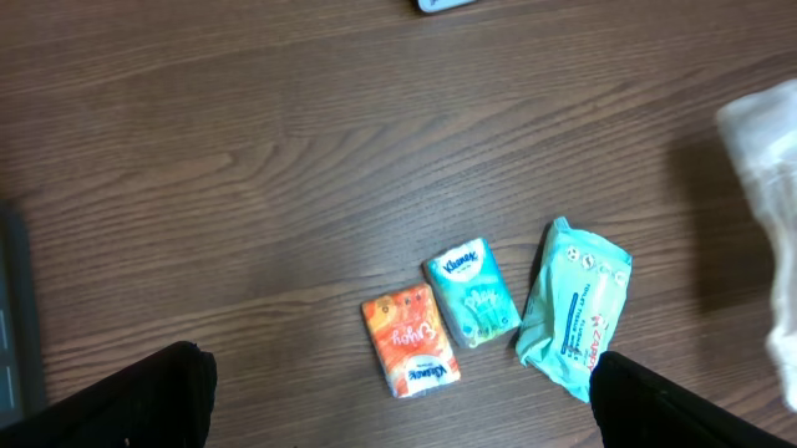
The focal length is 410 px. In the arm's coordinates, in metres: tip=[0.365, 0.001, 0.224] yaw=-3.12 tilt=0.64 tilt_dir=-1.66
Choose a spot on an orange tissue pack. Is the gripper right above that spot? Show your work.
Orange tissue pack: at (402, 316)
Spot straight below the gripper: (375, 320)
Error right in the picture: about 0.020 m
Error up in the picture: about 0.003 m
Picture right, in the arm's axes = (cos(yaw), sin(yaw)) = (cos(-3.12), sin(-3.12)) = (-1.000, -0.022)
Picture up, in the arm's axes = (-sin(yaw), cos(yaw)) = (0.022, -1.000)
Move = error right * picture right + error up * picture up = 0.020 * (-1.000, -0.022) + 0.003 * (0.022, -1.000) = (-0.020, -0.003) m
Goal = tip + move = (0.365, 0.001) + (-0.020, -0.003) = (0.345, -0.002) m
Distance to move = sqrt((-0.020)^2 + (-0.003)^2) = 0.02022 m
Lined up (within 0.02 m)? 0.02022 >= 0.02, so no
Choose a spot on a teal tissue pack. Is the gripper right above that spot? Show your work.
Teal tissue pack: at (463, 273)
Spot straight below the gripper: (375, 320)
Error right in the picture: about 0.066 m
Error up in the picture: about 0.035 m
Picture right, in the arm's axes = (cos(yaw), sin(yaw)) = (cos(-3.12), sin(-3.12)) = (-1.000, -0.022)
Picture up, in the arm's axes = (-sin(yaw), cos(yaw)) = (0.022, -1.000)
Move = error right * picture right + error up * picture up = 0.066 * (-1.000, -0.022) + 0.035 * (0.022, -1.000) = (-0.065, -0.036) m
Goal = tip + move = (0.365, 0.001) + (-0.065, -0.036) = (0.300, -0.035) m
Distance to move = sqrt((-0.065)^2 + (-0.036)^2) = 0.074 m
Lined up (within 0.02 m)? 0.074 >= 0.02, so no
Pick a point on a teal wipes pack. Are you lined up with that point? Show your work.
Teal wipes pack: at (577, 298)
Spot straight below the gripper: (375, 320)
Error right in the picture: about 0.156 m
Error up in the picture: about 0.017 m
Picture right, in the arm's axes = (cos(yaw), sin(yaw)) = (cos(-3.12), sin(-3.12)) = (-1.000, -0.022)
Picture up, in the arm's axes = (-sin(yaw), cos(yaw)) = (0.022, -1.000)
Move = error right * picture right + error up * picture up = 0.156 * (-1.000, -0.022) + 0.017 * (0.022, -1.000) = (-0.156, -0.020) m
Goal = tip + move = (0.365, 0.001) + (-0.156, -0.020) = (0.209, -0.019) m
Distance to move = sqrt((-0.156)^2 + (-0.020)^2) = 0.157 m
Lined up (within 0.02 m)? 0.157 >= 0.02, so no
